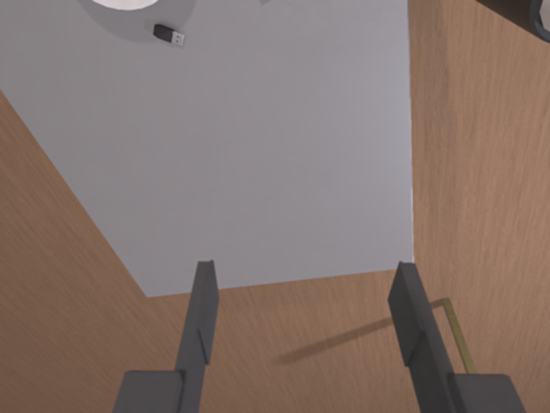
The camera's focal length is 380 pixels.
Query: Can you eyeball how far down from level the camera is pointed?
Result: 51°.
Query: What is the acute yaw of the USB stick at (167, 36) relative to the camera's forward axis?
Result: 74°.
